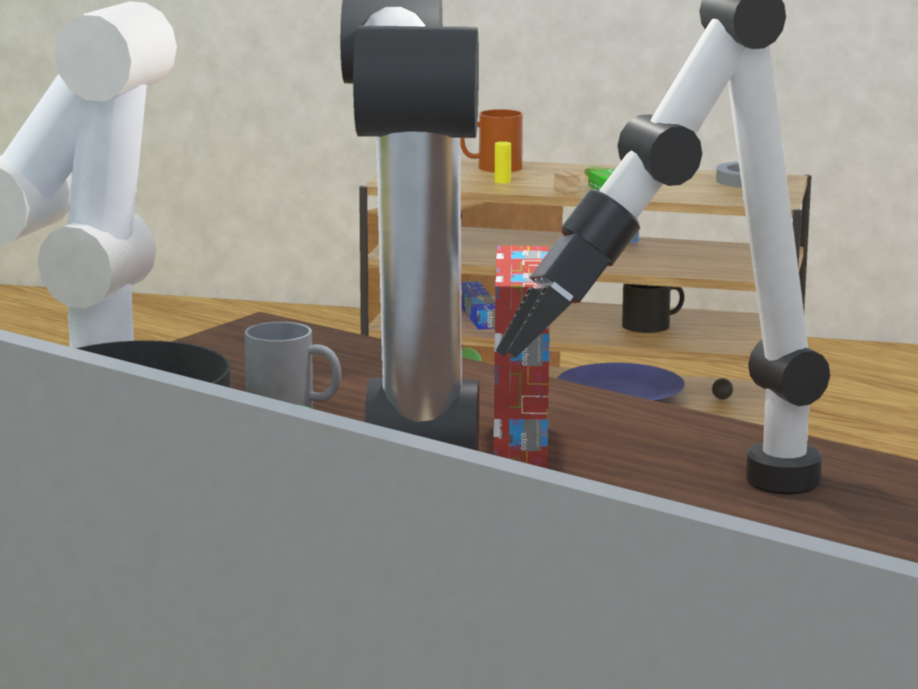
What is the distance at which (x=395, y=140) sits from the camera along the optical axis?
1935mm

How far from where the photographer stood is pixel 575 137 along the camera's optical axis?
530.3 cm

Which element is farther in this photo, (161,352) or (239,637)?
(161,352)

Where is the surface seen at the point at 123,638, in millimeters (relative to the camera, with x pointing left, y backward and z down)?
(263, -1704, 231)

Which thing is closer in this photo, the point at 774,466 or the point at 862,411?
the point at 774,466

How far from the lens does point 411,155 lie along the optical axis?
1.936m

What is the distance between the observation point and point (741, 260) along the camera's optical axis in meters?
3.890

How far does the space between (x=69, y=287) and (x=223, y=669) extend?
0.881 m

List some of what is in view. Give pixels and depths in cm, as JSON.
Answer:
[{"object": "box", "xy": [522, 371], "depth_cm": 223.0}]

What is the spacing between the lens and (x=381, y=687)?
1548 mm

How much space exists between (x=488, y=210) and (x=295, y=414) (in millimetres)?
2851

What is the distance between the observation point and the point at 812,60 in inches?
201.80

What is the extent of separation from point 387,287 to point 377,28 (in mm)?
246

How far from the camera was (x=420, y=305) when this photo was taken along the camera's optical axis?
201.1 centimetres

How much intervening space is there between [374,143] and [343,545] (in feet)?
12.913

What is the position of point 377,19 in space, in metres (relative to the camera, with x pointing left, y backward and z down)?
(0.085, -2.270, -0.339)

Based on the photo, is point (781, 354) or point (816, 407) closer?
point (781, 354)

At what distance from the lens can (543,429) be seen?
2248 millimetres
